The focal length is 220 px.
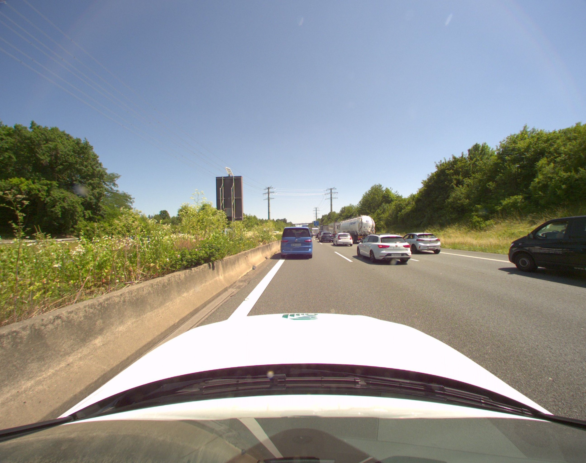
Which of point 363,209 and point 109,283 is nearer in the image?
point 109,283

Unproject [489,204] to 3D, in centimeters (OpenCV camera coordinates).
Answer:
(2109, -276, 2407)

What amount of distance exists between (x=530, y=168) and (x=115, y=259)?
33.9m

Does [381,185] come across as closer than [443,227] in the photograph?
No

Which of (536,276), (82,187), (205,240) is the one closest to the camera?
(205,240)

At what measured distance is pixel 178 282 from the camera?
413 centimetres

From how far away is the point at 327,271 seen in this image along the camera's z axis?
853 centimetres

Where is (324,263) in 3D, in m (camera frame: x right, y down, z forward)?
(1.34, 1.60, 10.55)

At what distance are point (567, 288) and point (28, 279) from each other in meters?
10.7

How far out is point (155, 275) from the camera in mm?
3809

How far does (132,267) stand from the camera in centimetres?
376

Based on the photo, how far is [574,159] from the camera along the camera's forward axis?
59.5ft

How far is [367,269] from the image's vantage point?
8.76 metres

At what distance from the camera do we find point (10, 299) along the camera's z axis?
2.34 m

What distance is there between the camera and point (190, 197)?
18.3ft

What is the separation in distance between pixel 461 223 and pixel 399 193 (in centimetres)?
4099

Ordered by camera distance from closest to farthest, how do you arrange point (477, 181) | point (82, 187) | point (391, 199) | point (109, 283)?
point (109, 283) < point (477, 181) < point (82, 187) < point (391, 199)

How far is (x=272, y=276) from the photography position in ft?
25.0

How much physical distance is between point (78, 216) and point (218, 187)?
43.2 meters

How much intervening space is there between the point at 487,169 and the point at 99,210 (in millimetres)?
66375

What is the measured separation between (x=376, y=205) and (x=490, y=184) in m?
37.5

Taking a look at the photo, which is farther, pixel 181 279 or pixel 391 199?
pixel 391 199

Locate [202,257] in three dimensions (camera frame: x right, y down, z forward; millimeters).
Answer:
(-2214, 638, 5141)
